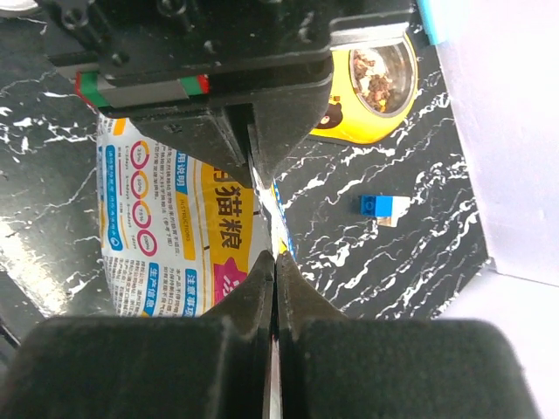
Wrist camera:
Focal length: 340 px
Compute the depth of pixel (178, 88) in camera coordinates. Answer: 7.9 cm.
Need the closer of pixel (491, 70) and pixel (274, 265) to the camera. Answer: Pixel (274, 265).
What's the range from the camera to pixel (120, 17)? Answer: 7.2 cm.
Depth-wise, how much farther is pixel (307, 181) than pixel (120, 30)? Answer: 41.8 cm.
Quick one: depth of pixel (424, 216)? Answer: 63.2 cm.
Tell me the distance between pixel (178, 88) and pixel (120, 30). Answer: 1.7 cm.
